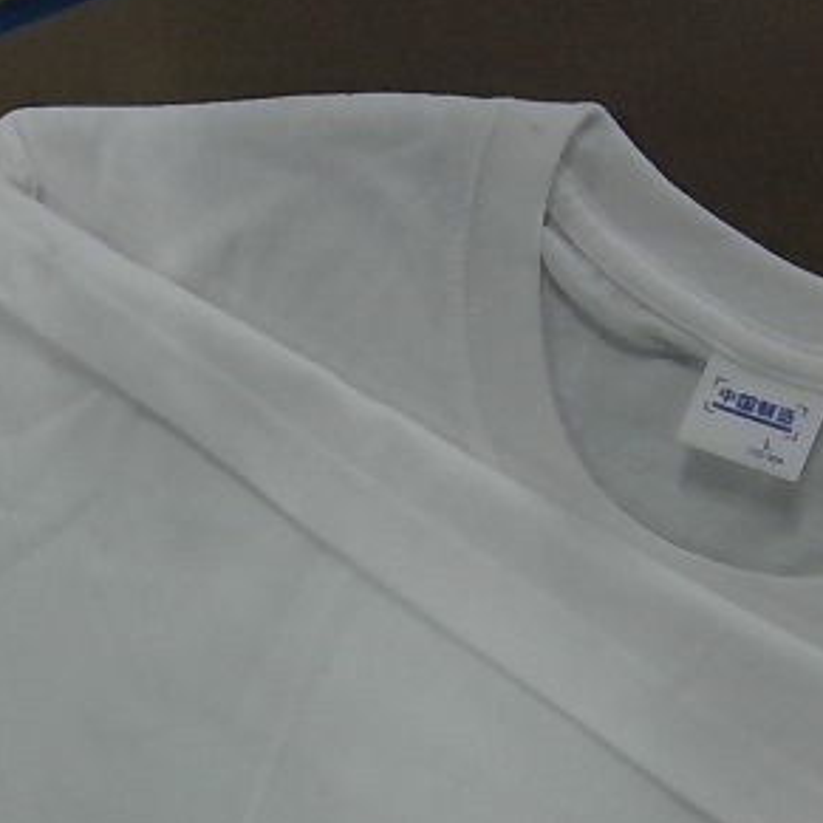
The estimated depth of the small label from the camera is 30.7 centimetres.
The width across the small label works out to 2.9 centimetres.
